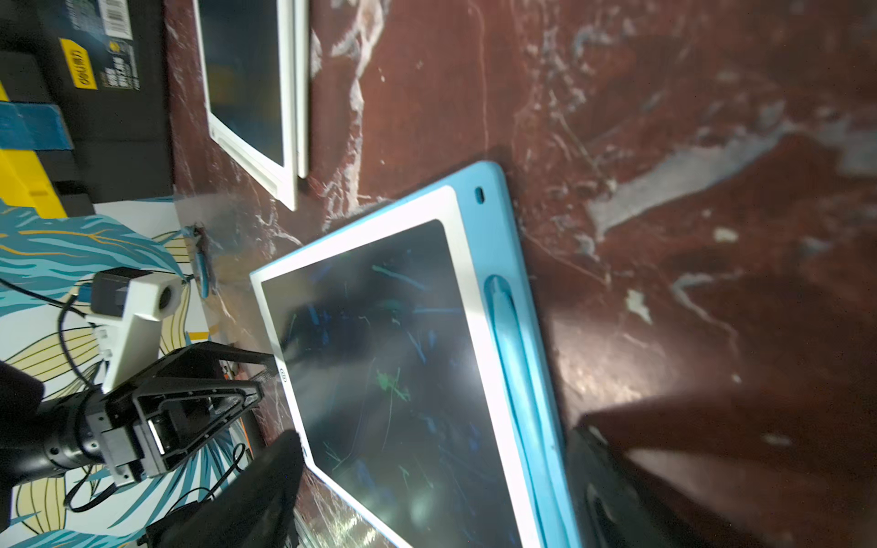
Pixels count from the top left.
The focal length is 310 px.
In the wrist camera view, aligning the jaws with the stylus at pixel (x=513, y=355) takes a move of 26 millimeters to the right and 20 millimeters up.
